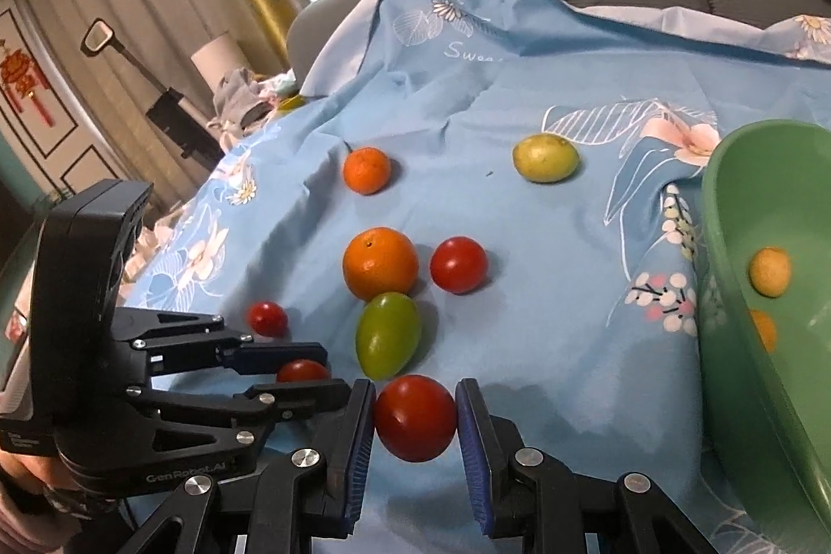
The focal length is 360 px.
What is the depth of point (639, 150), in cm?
18.8
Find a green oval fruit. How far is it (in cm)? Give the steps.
Position in the image: (389, 326)
Endpoints: (356, 336), (420, 336)
Size in pixels = 420 - 356 = 64 px
Physical size ≈ 3.2 cm
Distance = focal length * physical size / size in pixels = 360 * 3.2 / 64 = 18.0 cm
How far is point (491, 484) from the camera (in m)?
0.072
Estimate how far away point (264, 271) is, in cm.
26.5
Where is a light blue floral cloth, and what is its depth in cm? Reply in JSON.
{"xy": [576, 339], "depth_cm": 16.2}
